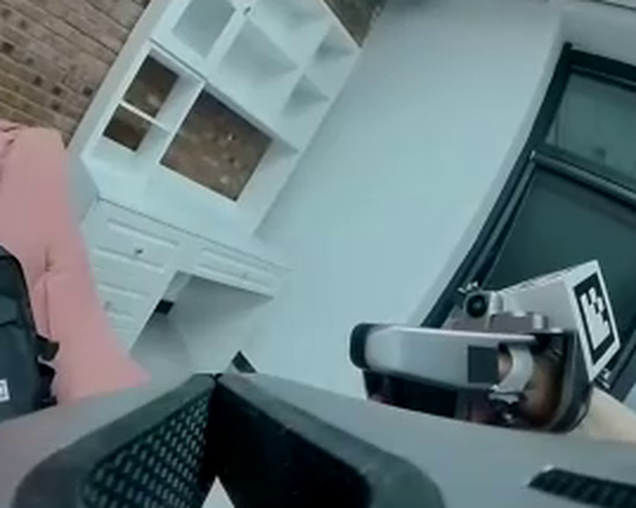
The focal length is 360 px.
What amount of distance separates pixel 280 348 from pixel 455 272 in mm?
945

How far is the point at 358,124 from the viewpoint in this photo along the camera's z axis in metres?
1.99

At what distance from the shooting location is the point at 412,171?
1786mm

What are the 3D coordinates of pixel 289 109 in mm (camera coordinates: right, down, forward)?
(-128, -749, 1765)

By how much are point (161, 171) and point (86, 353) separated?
1.24 meters

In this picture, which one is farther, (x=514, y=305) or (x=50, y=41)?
(x=50, y=41)

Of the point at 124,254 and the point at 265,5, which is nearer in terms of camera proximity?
the point at 124,254

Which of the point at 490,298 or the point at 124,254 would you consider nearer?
the point at 490,298

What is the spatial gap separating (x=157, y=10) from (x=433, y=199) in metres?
1.46

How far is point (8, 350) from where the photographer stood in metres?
0.39

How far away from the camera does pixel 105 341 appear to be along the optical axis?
596 millimetres

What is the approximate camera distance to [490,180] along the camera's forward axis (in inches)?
63.31

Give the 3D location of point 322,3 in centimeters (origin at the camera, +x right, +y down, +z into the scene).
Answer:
(7.5, -116.1, 144.8)

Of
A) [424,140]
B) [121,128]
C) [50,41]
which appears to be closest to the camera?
[50,41]

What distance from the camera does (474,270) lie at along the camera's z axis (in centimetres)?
183.2

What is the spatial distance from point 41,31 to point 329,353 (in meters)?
1.90

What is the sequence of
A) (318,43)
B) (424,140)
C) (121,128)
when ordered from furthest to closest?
(424,140) > (318,43) > (121,128)

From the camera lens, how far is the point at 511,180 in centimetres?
180.6

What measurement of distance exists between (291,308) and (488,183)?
1119mm

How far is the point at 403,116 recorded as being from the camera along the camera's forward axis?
1.88 m

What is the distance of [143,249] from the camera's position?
105.6cm

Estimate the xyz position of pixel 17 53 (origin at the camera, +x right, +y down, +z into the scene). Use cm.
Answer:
(-111.9, -76.0, 90.7)

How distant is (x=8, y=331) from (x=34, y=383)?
8.9 cm
